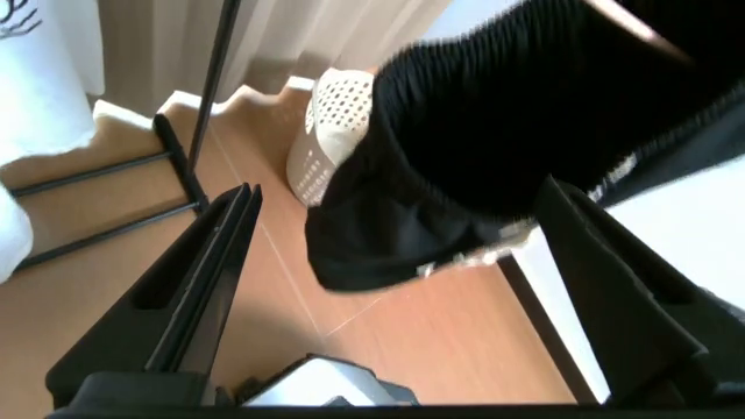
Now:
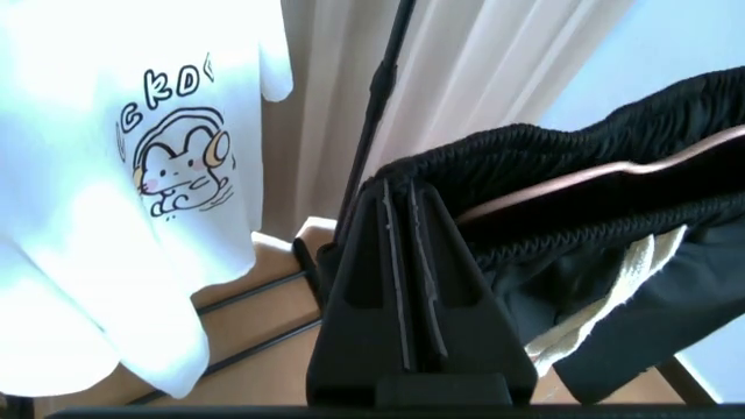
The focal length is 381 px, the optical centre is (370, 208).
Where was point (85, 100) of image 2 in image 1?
out of view
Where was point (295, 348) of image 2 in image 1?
[154, 235]
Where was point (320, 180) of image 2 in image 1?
[188, 46]
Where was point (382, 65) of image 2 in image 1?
out of view
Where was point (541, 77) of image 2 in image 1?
out of view
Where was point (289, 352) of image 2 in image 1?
[146, 240]
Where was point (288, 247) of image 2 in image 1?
[147, 123]
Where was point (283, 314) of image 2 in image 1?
[140, 199]
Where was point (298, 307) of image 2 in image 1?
[159, 192]
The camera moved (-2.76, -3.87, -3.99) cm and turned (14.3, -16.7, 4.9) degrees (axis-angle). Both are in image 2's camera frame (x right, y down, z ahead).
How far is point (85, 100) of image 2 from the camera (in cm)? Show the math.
Same point in image 1: out of view, so can't triangulate
Estimated depth ~ 29.1 cm
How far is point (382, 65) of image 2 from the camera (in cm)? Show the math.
Same point in image 1: out of view, so can't triangulate
Estimated depth ~ 52.0 cm
